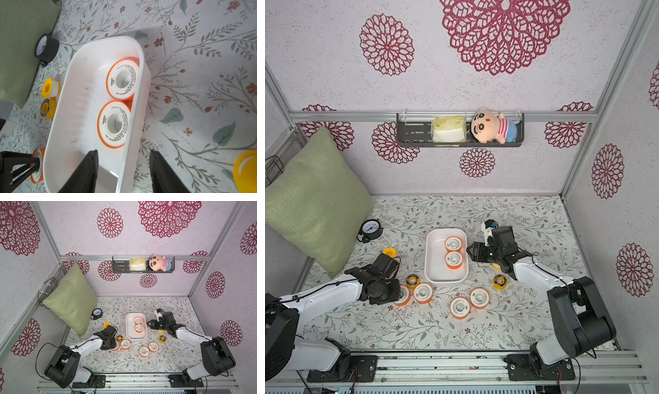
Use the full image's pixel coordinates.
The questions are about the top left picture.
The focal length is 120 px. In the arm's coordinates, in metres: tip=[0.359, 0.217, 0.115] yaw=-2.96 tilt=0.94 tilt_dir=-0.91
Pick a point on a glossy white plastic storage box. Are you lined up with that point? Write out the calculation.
Glossy white plastic storage box: at (72, 115)
Where the gripper would land if lowered vertically: (160, 147)
Gap right in the picture: about -0.165 m
Gap up in the picture: about 0.051 m
Picture right, in the arm's axes = (cos(yaw), sin(yaw)) = (cos(-2.96), sin(-2.96)) = (-0.984, -0.181)
Picture up, in the arm's axes = (-sin(yaw), cos(yaw)) = (0.181, -0.984)
Move = gap right * picture right + gap up * picture up = -0.165 * (-0.984, -0.181) + 0.051 * (0.181, -0.984) = (0.172, -0.020) m
Target = tip + move = (0.359, 0.217) + (0.172, -0.020) = (0.531, 0.197) m
Length of the move = sqrt(0.172^2 + (-0.020)^2) = 0.173 m
Lined up (within 0.02 m)? 0.173 >= 0.02, so no
